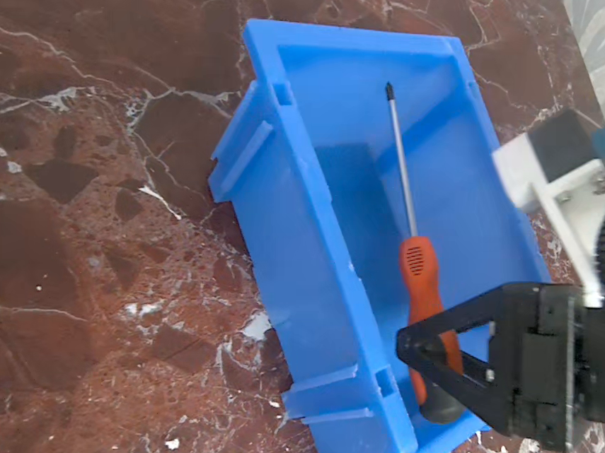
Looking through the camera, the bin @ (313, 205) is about 22.5 cm away.
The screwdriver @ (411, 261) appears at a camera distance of 27.3 cm.
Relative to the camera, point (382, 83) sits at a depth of 31.4 cm.
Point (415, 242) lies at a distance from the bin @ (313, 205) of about 7.9 cm.
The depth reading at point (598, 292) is 18.7 cm.
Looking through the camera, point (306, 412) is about 27.5 cm away.
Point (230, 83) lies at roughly 36.6 cm from the camera.
